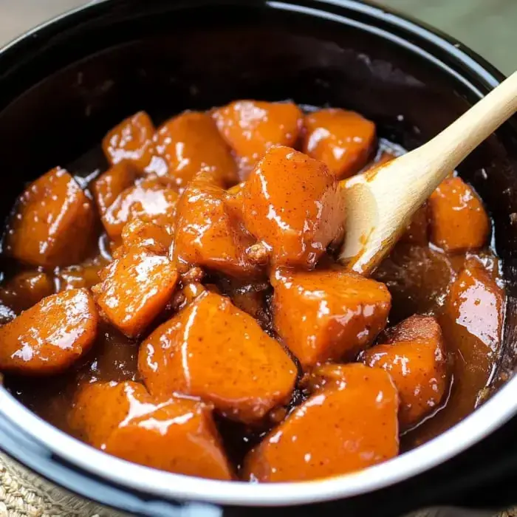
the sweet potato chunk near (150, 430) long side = 5.0cm
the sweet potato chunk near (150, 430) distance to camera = 29.1cm
